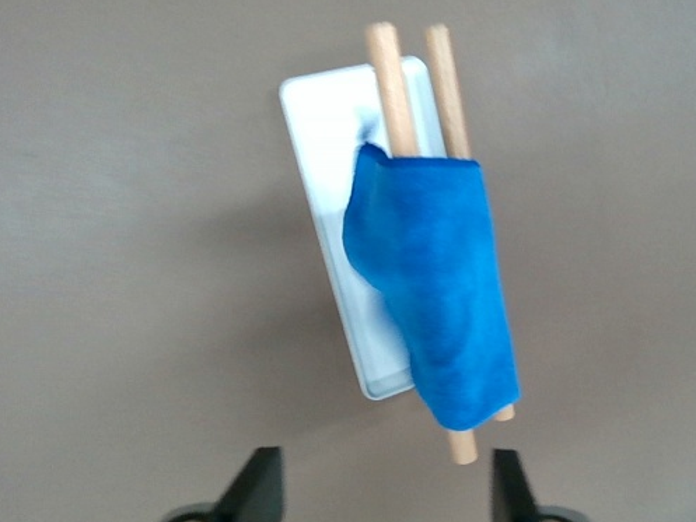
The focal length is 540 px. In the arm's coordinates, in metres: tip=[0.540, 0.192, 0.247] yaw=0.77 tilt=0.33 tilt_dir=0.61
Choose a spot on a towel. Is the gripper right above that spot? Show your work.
Towel: at (418, 216)
Spot straight below the gripper: (295, 332)
Gap right in the image ≈ 0.051 m
Gap up in the image ≈ 0.084 m
Image right, in the arm's axes = (cos(yaw), sin(yaw)) = (cos(0.77), sin(0.77)) = (0.718, 0.696)
Image up, in the arm's axes = (-sin(yaw), cos(yaw)) = (-0.696, 0.718)
Move = gap right · image right + gap up · image up = 0.051 · (0.718, 0.696) + 0.084 · (-0.696, 0.718) = (-0.022, 0.096) m
Target = tip + move = (0.540, 0.192) + (-0.022, 0.096) = (0.518, 0.288) m
Length of the move = √((-0.022)² + 0.096²) = 0.098 m
Lined up (within 0.02 m)? 0.098 ≥ 0.02, so no
